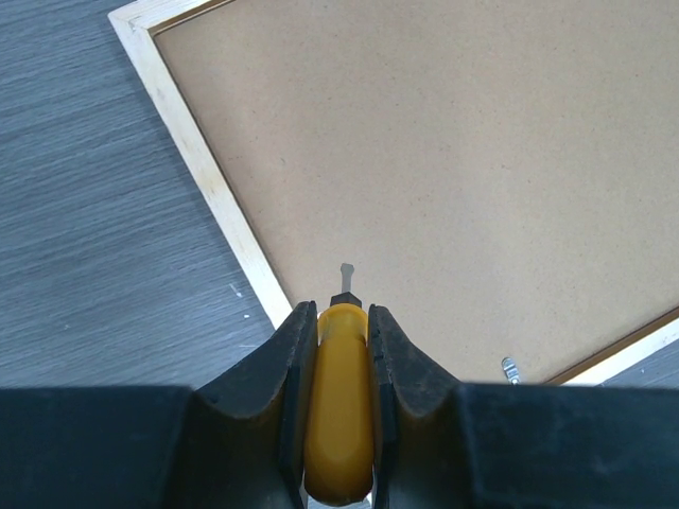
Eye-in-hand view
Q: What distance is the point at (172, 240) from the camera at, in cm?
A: 27.6cm.
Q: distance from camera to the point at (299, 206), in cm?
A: 27.8cm.
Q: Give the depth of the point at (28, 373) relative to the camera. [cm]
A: 27.3cm.
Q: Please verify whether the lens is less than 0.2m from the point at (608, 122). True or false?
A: False.
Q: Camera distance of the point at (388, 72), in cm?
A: 27.5cm.
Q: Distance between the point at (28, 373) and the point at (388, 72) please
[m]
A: 0.281m.
